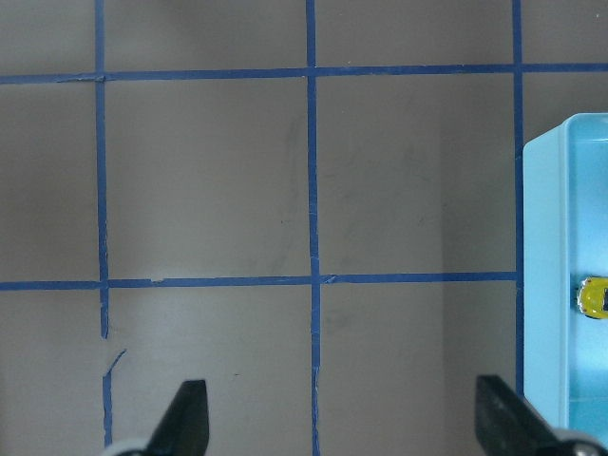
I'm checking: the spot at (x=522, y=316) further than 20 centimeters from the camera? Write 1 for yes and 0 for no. 1
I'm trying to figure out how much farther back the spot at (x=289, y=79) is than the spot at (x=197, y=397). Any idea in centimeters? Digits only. 37.2
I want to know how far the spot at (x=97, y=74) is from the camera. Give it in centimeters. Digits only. 50.4
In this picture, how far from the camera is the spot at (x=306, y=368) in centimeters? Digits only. 51.6
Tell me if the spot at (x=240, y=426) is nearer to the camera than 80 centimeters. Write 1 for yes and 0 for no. 1
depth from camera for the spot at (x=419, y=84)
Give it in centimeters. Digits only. 50.5
